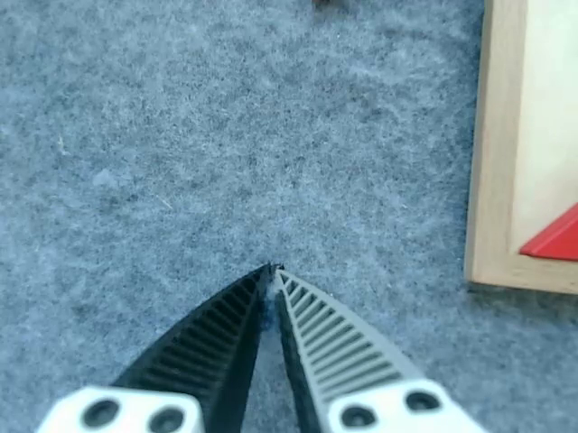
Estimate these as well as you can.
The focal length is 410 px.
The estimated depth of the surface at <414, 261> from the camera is 13 cm.
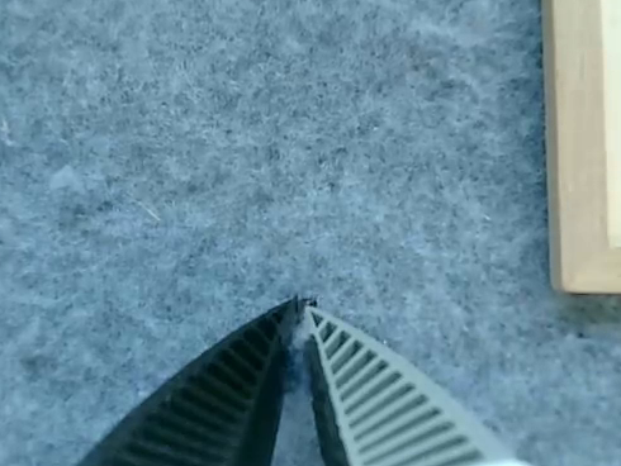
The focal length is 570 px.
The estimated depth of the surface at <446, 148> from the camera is 13 cm.
